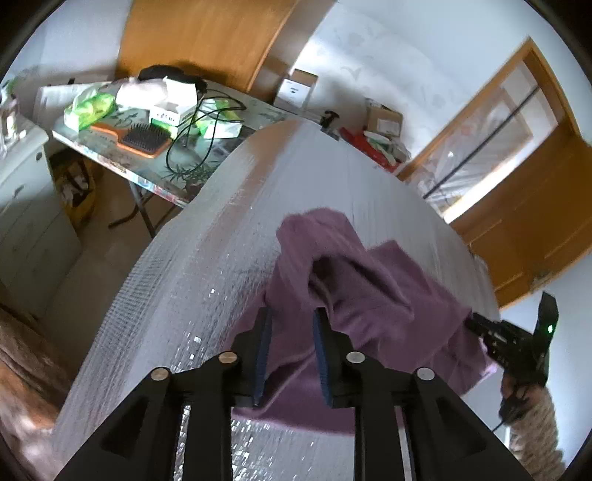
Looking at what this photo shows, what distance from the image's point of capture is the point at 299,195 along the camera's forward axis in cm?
30.0

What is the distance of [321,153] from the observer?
397 mm

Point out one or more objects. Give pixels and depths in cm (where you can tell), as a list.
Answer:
- grey bed cover (204, 259): 20.0 cm
- purple garment (370, 296)
- hairbrush (144, 139): 36.6 cm
- wooden door (537, 207)
- cluttered side table (148, 163): 36.1 cm

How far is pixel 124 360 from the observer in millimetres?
132

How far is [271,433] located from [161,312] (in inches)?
5.28

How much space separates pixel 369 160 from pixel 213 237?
437mm

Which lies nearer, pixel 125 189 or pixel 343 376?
pixel 343 376

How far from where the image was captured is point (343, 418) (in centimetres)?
16.1

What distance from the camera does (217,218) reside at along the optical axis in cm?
23.2

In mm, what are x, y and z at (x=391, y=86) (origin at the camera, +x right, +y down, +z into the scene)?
(550, -955, 954)

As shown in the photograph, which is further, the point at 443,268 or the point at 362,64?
the point at 362,64

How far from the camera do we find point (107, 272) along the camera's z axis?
67.7cm

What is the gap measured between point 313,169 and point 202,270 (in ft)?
0.811

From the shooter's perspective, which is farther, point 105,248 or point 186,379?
point 105,248

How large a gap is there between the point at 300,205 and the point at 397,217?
0.222m

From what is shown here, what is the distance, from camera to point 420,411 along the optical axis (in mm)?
50

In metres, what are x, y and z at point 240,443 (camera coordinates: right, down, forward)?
(-0.042, 0.145, 0.128)

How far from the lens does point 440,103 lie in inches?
36.01
